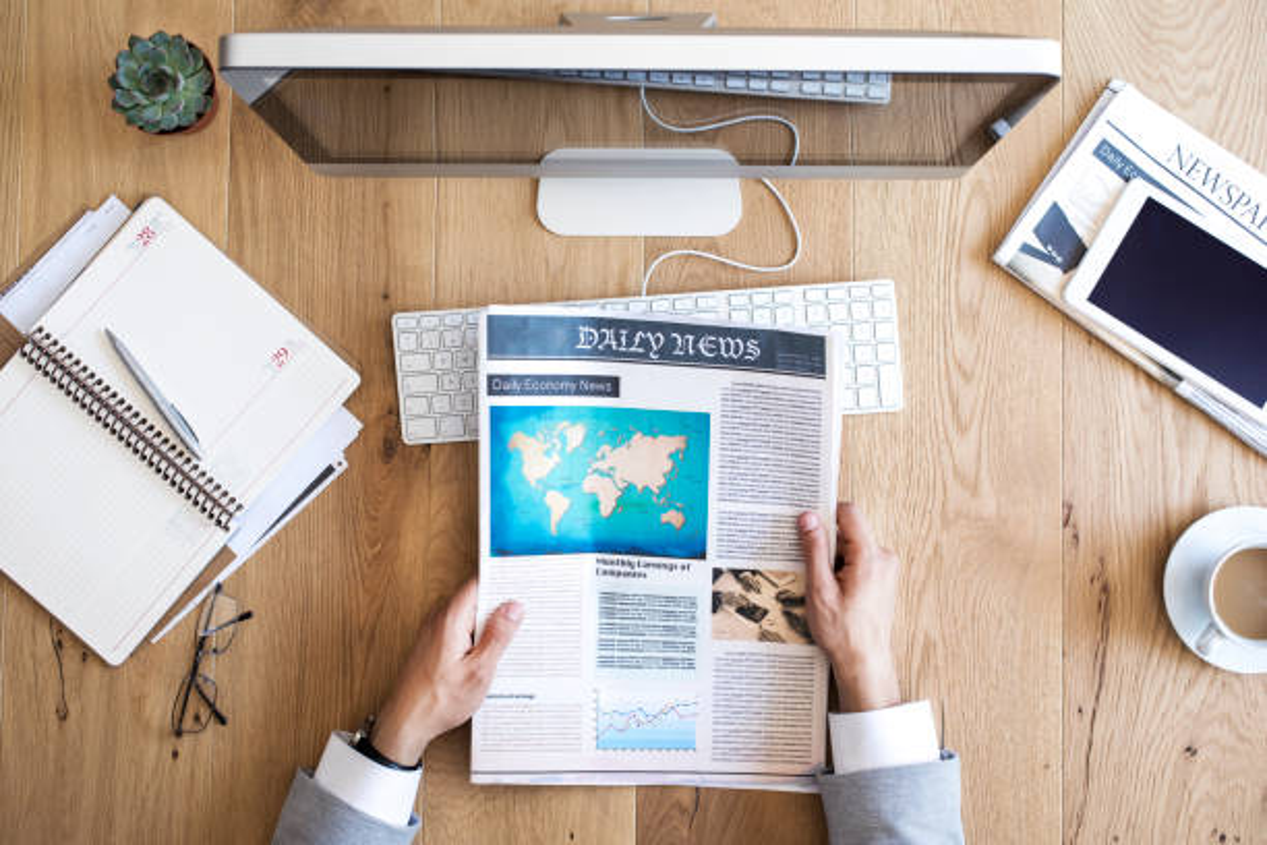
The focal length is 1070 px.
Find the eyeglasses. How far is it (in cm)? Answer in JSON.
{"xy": [203, 665], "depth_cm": 92.1}
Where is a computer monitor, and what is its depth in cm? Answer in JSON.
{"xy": [593, 110], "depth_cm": 78.0}
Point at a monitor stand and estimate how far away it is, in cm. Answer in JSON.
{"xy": [638, 195], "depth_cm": 93.6}
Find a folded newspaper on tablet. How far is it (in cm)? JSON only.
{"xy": [651, 549], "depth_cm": 91.0}
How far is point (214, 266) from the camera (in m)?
0.926
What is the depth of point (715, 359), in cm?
90.9
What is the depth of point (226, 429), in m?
0.910
